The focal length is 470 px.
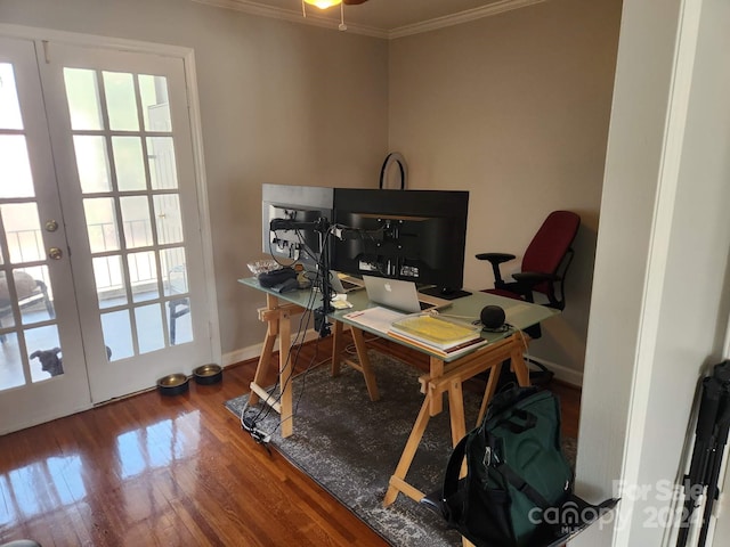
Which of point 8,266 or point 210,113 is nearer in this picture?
point 8,266

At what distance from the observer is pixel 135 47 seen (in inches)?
107

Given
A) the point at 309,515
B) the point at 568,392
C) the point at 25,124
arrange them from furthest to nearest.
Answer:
the point at 568,392 → the point at 25,124 → the point at 309,515

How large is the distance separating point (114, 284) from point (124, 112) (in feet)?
3.40

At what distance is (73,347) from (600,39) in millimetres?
3555

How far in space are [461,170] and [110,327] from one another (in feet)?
8.70

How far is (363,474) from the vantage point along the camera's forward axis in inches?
89.0

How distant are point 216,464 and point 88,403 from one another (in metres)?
1.09

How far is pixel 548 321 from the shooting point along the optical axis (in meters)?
3.26

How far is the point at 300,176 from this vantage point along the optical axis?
3619mm

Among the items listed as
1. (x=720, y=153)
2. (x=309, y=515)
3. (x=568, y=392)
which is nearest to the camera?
(x=720, y=153)

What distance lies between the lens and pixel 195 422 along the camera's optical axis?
9.04 feet

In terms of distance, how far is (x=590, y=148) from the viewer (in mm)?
2834

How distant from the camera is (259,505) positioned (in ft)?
6.84

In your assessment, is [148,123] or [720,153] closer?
[720,153]

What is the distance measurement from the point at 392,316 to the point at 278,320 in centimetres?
79

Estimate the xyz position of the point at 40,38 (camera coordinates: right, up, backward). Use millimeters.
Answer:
(-1690, 1227, -2451)

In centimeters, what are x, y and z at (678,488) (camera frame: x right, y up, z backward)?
(104, -71, -156)

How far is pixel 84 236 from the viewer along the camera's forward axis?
274 centimetres

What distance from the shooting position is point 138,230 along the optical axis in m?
2.94

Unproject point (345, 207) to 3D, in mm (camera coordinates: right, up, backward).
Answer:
(-89, 291, -2090)

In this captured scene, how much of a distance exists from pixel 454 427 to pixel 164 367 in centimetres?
213

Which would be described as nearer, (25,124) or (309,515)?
(309,515)
